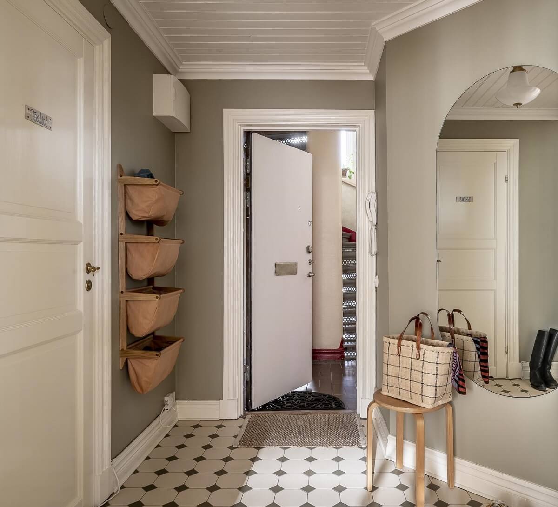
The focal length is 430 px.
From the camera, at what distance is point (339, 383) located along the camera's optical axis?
148 inches

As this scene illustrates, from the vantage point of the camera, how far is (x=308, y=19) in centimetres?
235

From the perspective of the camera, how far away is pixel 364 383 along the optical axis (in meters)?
2.99

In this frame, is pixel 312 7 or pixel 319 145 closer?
pixel 312 7

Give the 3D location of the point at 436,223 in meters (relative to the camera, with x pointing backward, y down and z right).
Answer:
(-2.20, -0.15, 0.81)

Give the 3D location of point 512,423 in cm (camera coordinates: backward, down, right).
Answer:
(-198, 78, 108)

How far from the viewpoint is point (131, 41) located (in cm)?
230

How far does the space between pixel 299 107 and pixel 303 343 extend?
74.9 inches

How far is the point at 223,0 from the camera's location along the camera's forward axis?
2178 mm

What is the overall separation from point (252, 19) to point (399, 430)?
7.69 feet

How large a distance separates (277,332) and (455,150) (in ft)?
6.25

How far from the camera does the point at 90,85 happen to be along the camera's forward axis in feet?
6.25

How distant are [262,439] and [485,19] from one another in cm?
259

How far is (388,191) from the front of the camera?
7.91 ft

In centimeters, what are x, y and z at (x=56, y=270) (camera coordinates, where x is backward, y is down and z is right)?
(-167, 7, -87)

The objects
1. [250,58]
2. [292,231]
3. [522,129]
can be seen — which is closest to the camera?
[522,129]

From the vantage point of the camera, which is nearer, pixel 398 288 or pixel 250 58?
pixel 398 288

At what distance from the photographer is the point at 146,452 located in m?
2.46

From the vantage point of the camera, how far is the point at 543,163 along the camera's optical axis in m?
1.85

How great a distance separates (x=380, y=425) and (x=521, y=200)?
5.26ft

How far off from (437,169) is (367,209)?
71 centimetres

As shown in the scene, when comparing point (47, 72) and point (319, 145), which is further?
point (319, 145)

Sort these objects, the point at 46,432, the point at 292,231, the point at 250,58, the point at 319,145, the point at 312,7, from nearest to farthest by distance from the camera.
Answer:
the point at 46,432 < the point at 312,7 < the point at 250,58 < the point at 292,231 < the point at 319,145
